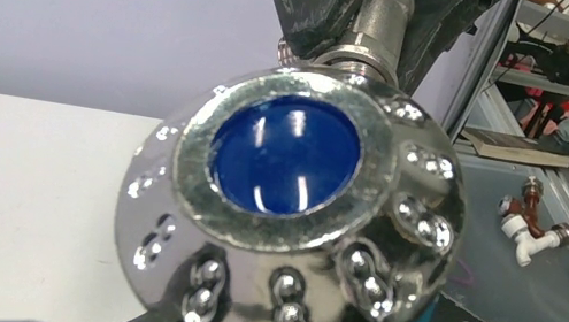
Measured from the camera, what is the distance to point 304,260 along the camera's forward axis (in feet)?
0.21

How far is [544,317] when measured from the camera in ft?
2.24

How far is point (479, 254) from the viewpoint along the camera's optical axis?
0.75m

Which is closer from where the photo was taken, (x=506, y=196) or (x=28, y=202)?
(x=28, y=202)

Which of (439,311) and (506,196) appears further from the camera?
(506,196)

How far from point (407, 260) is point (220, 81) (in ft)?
2.70

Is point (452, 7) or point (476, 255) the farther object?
point (476, 255)

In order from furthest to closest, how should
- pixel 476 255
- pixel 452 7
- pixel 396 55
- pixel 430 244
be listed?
pixel 476 255 → pixel 452 7 → pixel 396 55 → pixel 430 244

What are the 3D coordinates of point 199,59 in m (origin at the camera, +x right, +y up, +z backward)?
(-0.135, 0.165, -0.839)

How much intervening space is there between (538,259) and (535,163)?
273mm

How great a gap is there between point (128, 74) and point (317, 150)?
840 millimetres

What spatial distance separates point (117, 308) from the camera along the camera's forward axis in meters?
0.59

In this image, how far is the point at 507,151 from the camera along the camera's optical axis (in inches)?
38.45

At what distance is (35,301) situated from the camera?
0.57 meters

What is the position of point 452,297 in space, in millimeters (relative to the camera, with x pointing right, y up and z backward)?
(239, -194, -679)

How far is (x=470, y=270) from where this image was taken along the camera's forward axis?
28.42 inches

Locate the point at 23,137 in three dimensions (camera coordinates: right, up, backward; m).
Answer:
(-0.372, 0.033, -0.765)

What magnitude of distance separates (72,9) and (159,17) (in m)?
0.12

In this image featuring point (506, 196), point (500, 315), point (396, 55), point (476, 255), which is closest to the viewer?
point (396, 55)

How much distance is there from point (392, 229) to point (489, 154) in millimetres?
983

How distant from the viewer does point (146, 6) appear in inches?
30.94

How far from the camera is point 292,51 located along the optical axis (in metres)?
0.14
